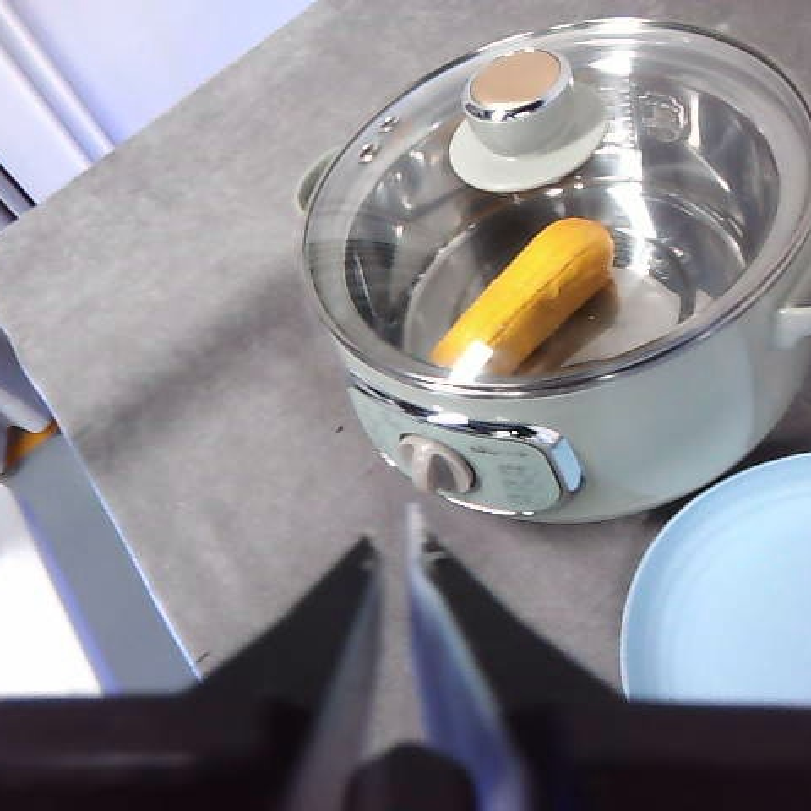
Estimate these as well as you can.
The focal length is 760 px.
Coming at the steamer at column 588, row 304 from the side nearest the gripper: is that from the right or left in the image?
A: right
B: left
B
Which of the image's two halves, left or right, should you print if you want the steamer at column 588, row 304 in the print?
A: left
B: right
B
